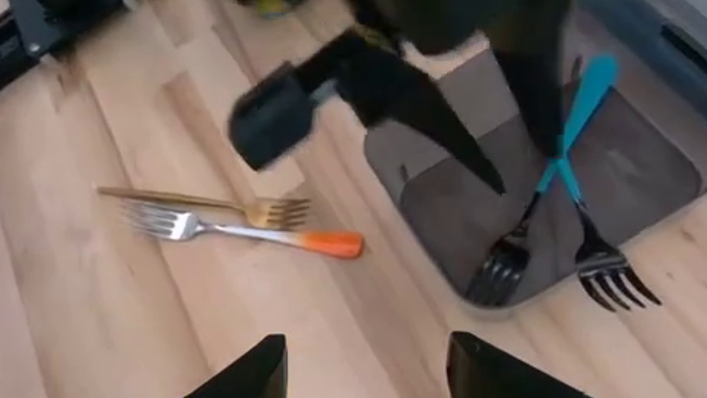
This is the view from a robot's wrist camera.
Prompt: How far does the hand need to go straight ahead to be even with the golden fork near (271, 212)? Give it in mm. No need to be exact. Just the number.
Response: 289

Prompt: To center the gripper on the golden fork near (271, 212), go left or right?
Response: left

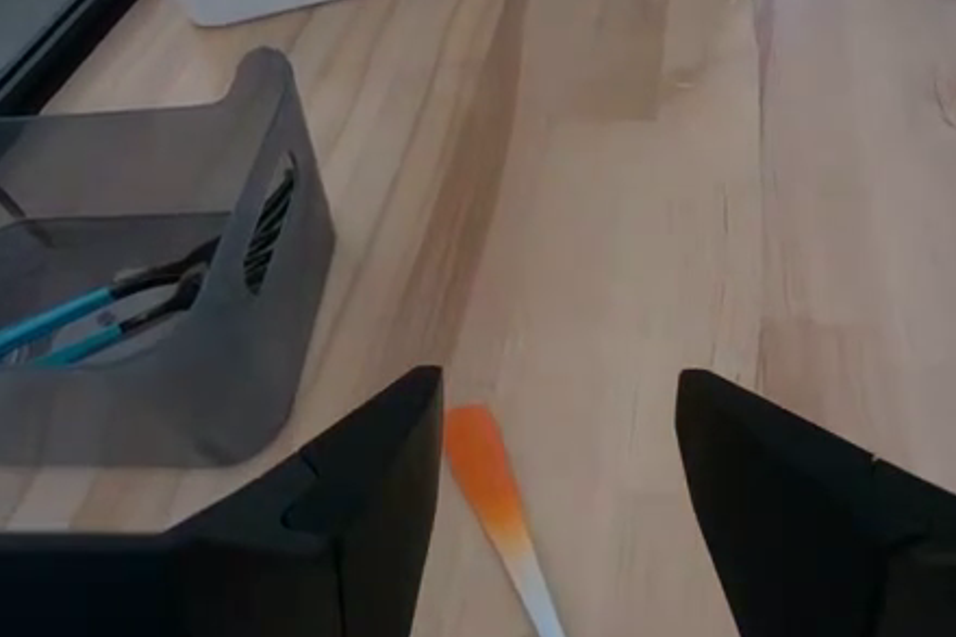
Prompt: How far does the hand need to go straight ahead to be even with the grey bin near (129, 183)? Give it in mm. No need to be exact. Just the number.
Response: 210

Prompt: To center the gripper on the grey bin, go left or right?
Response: left

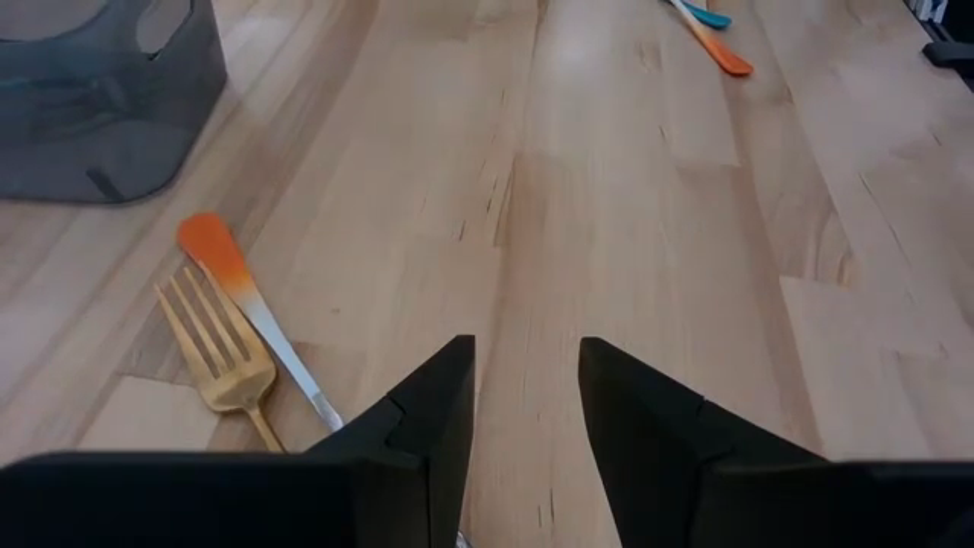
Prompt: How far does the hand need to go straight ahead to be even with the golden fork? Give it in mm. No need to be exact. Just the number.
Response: 63

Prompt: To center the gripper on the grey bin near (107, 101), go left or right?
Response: left

